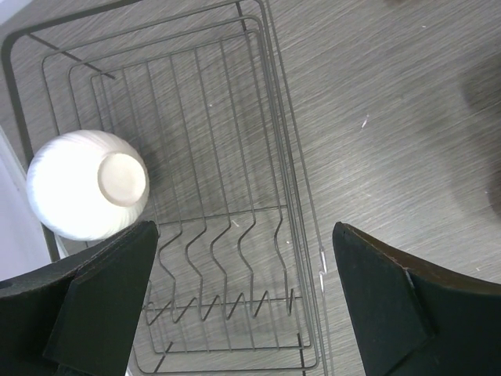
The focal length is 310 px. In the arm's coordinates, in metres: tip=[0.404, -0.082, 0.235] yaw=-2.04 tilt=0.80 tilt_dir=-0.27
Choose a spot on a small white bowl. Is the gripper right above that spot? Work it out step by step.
Small white bowl: at (86, 183)
Going straight down, the gripper lands at: (283, 188)
Offset right in the image ≈ -0.166 m
Offset up in the image ≈ 0.010 m
Image right, in the arm's axes = (cos(yaw), sin(yaw)) = (cos(-2.04), sin(-2.04)) = (-0.452, -0.892)
Image up, in the arm's axes = (-sin(yaw), cos(yaw)) = (0.892, -0.452)
Move = offset right · image right + offset up · image up = -0.166 · (-0.452, -0.892) + 0.010 · (0.892, -0.452) = (0.084, 0.144) m
Goal = tip + move = (0.404, -0.082) + (0.084, 0.144) = (0.488, 0.062) m
Distance to move = √(0.084² + 0.144²) = 0.167 m
Lined up (within 0.02 m)? 0.167 ≥ 0.02, so no
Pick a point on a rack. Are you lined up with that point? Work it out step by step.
Rack: at (235, 149)
Going straight down, the gripper lands at: (283, 188)
Offset right in the image ≈ -0.057 m
Offset up in the image ≈ 0.045 m
Image right, in the arm's axes = (cos(yaw), sin(yaw)) = (cos(-2.04), sin(-2.04)) = (-0.452, -0.892)
Image up, in the arm's axes = (-sin(yaw), cos(yaw)) = (0.892, -0.452)
Move = offset right · image right + offset up · image up = -0.057 · (-0.452, -0.892) + 0.045 · (0.892, -0.452) = (0.066, 0.031) m
Goal = tip + move = (0.404, -0.082) + (0.066, 0.031) = (0.470, -0.051) m
Distance to move = √(0.066² + 0.031²) = 0.073 m
Lined up (within 0.02 m)? 0.073 ≥ 0.02, so no
